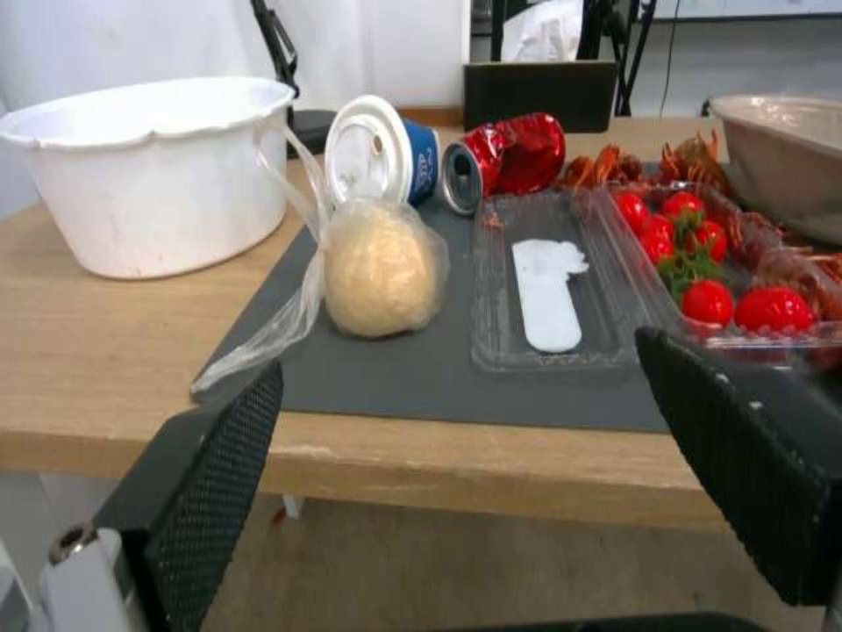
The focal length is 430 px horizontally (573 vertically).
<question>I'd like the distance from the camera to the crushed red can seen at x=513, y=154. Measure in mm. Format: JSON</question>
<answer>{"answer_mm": 425}</answer>
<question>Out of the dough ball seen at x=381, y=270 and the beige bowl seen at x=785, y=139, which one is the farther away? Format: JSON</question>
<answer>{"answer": "beige bowl"}</answer>
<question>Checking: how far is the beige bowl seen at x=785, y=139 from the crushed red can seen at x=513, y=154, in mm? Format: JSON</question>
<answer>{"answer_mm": 218}</answer>
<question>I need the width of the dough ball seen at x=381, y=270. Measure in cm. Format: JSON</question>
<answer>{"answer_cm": 7.5}</answer>
